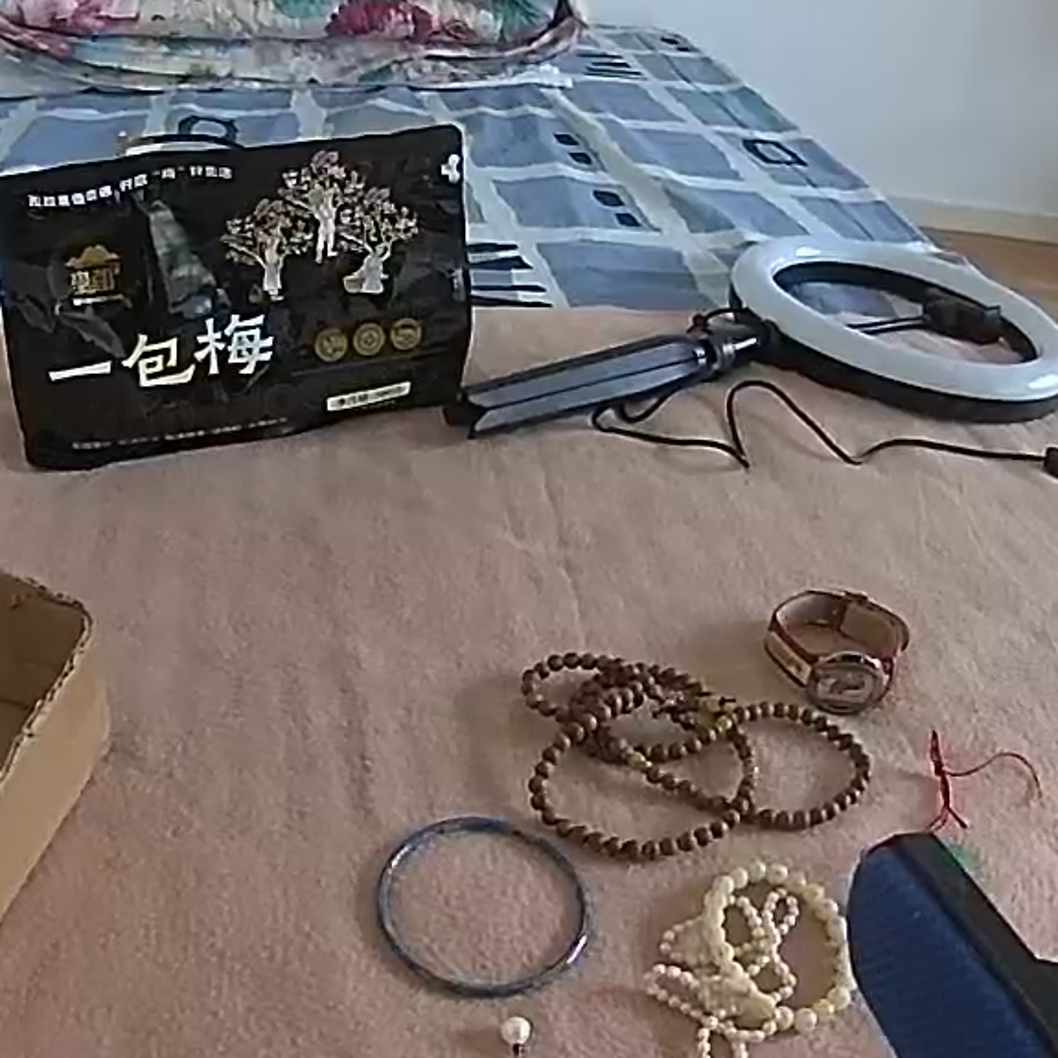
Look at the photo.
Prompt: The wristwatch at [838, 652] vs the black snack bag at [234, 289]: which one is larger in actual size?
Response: The black snack bag

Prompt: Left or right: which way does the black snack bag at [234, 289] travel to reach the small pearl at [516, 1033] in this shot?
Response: Right

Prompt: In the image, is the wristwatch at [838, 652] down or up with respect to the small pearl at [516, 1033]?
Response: Up

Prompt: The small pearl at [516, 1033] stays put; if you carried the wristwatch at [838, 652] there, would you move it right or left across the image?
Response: Left

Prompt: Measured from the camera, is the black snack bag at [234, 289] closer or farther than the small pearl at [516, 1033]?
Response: Farther

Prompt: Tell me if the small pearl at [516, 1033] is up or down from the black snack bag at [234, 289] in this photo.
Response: Down

